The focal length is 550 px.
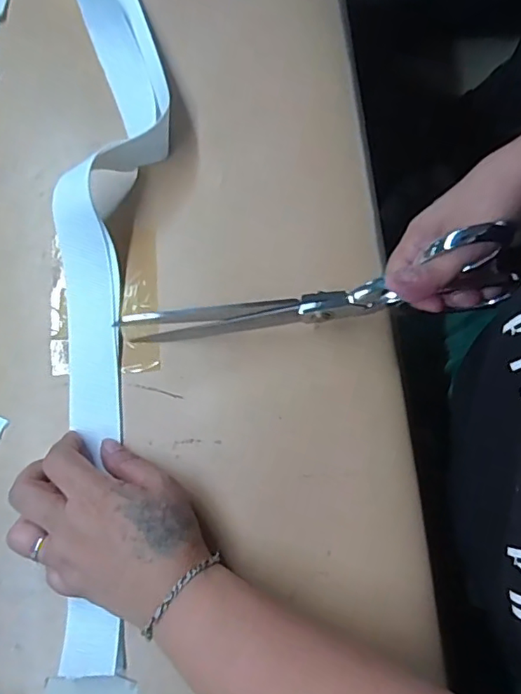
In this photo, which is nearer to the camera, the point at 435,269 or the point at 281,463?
the point at 435,269

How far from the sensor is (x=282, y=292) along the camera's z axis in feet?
1.316

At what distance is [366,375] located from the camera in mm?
348

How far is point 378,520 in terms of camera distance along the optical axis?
0.321 meters

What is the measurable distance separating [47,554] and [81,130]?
306 millimetres

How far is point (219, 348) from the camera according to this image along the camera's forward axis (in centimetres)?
36.3

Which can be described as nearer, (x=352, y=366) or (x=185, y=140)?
(x=352, y=366)

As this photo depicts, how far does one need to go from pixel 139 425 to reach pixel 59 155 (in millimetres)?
214

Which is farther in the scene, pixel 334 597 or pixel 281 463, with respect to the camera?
pixel 281 463

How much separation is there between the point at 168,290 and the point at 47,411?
0.113 m

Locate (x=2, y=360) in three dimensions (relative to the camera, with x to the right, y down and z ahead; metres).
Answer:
(-0.170, 0.012, 0.375)

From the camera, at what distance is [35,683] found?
30.9 cm

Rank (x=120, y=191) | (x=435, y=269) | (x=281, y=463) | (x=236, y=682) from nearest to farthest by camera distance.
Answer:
(x=236, y=682) < (x=435, y=269) < (x=281, y=463) < (x=120, y=191)

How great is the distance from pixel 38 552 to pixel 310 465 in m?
0.163

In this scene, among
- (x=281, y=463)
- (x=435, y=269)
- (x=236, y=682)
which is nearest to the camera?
(x=236, y=682)

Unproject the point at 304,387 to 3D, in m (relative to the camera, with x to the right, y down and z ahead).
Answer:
(0.029, 0.029, 0.348)

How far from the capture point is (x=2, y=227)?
0.403 m

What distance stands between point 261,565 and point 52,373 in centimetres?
18.4

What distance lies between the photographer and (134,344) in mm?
370

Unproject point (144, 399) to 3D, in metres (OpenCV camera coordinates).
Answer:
(-0.074, 0.037, 0.360)

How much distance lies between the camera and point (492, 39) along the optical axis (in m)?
0.744

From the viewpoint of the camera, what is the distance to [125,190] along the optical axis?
407mm

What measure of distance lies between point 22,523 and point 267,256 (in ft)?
0.779
